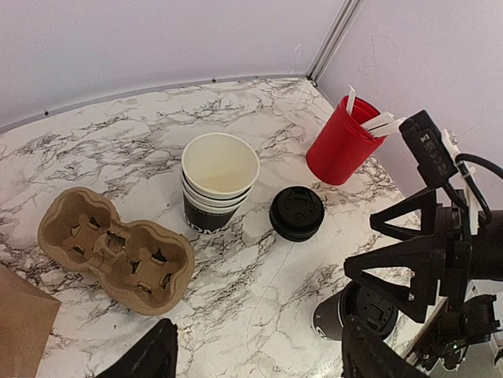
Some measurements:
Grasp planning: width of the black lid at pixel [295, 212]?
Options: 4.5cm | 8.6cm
8.6cm
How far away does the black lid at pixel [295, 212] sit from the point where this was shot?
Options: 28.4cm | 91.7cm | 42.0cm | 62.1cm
42.0cm
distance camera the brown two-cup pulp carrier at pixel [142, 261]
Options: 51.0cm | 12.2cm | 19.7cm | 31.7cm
31.7cm
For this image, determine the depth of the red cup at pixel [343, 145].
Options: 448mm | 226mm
448mm
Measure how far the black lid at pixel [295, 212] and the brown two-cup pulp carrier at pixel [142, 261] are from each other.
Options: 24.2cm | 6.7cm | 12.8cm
24.2cm
